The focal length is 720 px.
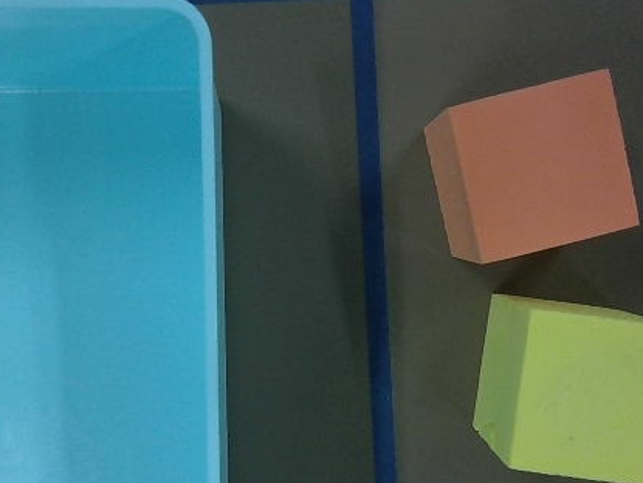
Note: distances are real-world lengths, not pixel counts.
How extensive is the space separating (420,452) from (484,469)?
0.103ft

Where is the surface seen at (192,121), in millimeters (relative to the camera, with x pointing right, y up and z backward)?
(-58, 54, -327)

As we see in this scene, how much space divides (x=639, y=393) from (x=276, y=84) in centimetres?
20.1

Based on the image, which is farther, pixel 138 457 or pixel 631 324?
pixel 138 457

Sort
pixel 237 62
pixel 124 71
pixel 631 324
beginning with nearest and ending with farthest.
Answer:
1. pixel 631 324
2. pixel 124 71
3. pixel 237 62

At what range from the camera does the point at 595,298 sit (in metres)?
0.333

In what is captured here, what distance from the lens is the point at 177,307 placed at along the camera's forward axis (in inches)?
12.97

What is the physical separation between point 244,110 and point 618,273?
0.188m

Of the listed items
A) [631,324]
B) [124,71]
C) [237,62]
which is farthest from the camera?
[237,62]

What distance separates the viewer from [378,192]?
13.01 inches

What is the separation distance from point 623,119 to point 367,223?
4.97 inches

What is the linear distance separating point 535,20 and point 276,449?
230mm

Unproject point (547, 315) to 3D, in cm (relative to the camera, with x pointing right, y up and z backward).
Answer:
(8.7, -2.8, -27.5)

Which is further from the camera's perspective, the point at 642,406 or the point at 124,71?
the point at 124,71

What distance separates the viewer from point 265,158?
329 mm

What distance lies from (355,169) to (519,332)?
0.104 meters

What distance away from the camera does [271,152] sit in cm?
32.9

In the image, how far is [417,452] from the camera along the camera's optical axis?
334 mm

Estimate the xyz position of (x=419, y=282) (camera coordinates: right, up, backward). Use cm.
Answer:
(4.5, -1.9, -33.2)

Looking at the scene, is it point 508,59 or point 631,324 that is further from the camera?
point 508,59

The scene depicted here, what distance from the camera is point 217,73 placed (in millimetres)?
327

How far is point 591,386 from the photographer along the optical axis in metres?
0.276

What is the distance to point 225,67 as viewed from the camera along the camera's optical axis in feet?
1.074
